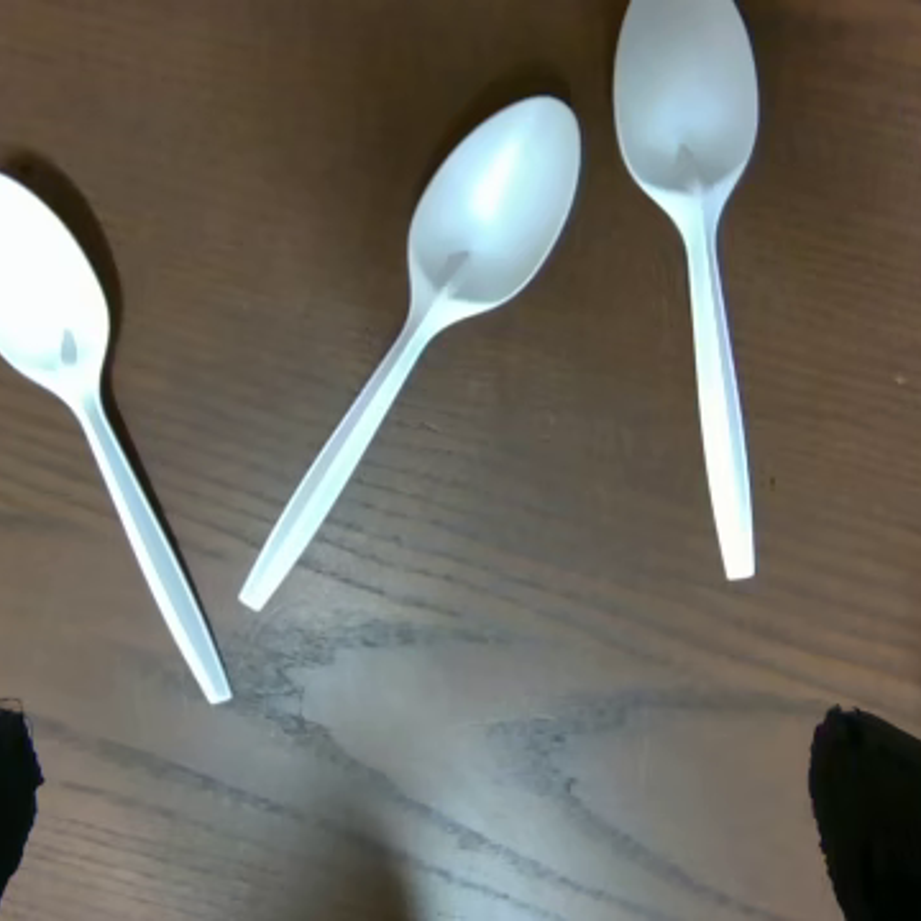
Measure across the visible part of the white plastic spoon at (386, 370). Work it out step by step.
Physical size: about 16.6 cm
Opposite edges: (240, 591), (564, 106)
Apparent size = sqrt((564 - 240)^2 + (591 - 106)^2) = 583 px
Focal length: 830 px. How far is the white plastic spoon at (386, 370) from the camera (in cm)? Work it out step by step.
Depth = focal length * physical size / apparent size = 830 * 16.6 / 583 = 23.6 cm
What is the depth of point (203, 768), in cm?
26.5
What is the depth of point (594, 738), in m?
0.256
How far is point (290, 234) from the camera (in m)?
0.238
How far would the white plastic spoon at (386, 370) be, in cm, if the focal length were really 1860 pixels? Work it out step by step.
Depth = focal length * physical size / apparent size = 1860 * 16.6 / 583 = 53.0 cm
